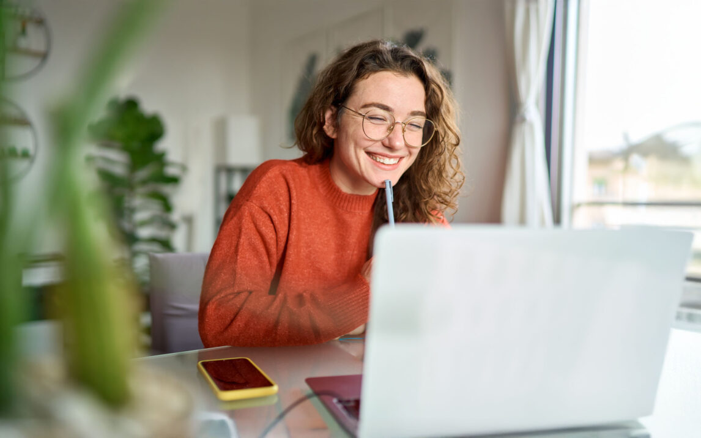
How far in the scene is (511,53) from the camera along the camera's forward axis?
2939 millimetres

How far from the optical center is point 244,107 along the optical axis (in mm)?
5379

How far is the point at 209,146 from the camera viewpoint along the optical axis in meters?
5.17

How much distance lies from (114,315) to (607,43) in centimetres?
303

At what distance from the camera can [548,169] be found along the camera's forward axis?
2.99 metres

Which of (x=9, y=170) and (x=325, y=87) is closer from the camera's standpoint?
(x=9, y=170)

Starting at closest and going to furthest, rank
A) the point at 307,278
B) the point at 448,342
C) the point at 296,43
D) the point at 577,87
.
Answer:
the point at 448,342
the point at 307,278
the point at 577,87
the point at 296,43

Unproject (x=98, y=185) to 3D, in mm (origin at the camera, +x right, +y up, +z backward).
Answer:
(-107, 14, -232)

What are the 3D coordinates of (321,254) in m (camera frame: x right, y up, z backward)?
(-0.07, -0.09, -1.39)

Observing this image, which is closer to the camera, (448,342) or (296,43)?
(448,342)

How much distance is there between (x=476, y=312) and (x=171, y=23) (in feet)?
15.8

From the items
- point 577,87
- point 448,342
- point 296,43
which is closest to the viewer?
point 448,342

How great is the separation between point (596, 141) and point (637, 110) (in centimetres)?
27

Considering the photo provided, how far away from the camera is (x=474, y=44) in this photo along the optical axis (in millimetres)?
3129

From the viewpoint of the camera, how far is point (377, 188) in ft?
4.87

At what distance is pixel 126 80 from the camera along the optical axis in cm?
21

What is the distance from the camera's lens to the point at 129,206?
14.0 ft

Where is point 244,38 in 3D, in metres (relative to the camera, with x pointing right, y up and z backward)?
(-1.04, 1.76, -5.35)

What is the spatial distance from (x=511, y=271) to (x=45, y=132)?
16.7 inches

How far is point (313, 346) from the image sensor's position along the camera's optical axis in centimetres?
108

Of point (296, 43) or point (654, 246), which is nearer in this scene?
point (654, 246)

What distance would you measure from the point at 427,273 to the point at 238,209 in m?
0.87

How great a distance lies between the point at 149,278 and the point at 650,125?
2.33 metres
